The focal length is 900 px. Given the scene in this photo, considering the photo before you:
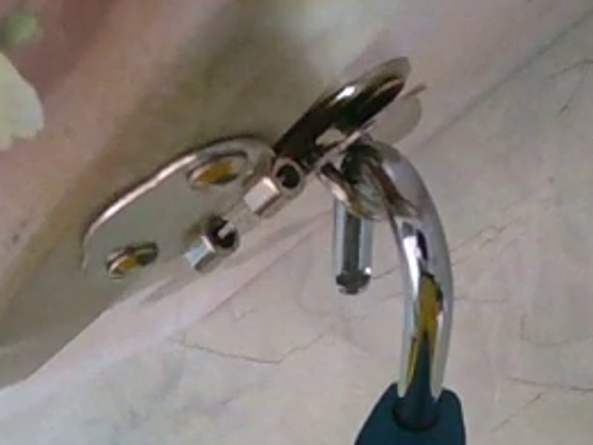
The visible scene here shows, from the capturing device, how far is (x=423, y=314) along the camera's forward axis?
86mm

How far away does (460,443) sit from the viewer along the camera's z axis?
8.8 cm

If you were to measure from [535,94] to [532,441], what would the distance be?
61 millimetres

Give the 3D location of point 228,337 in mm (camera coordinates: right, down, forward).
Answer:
(-15, 26, 200)

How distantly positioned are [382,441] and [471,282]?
0.220 ft

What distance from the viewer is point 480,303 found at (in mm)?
150

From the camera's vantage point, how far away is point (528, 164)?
0.14 metres

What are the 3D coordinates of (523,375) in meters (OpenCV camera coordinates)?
(0.039, 0.026, 0.148)

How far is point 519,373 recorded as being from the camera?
149mm

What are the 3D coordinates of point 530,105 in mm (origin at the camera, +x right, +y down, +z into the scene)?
(35, -18, 133)

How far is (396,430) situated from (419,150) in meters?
0.07

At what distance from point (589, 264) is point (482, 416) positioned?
0.04m

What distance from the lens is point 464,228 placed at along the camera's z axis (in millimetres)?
148

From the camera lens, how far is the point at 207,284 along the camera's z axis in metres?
0.20

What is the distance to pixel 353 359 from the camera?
0.574 ft

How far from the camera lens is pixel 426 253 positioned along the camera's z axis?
0.287 feet
